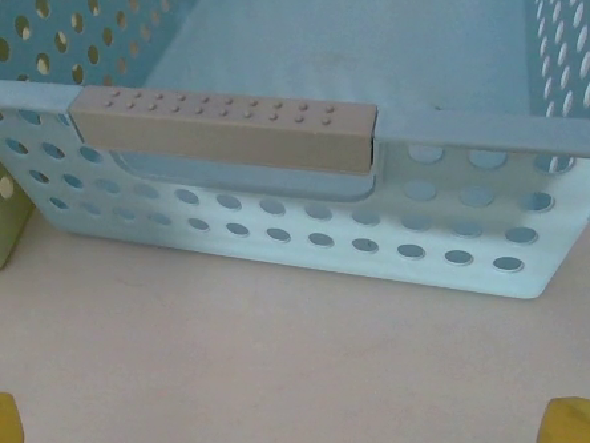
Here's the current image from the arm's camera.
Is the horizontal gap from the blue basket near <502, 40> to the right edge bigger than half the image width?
No.

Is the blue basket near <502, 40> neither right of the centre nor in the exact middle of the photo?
No.

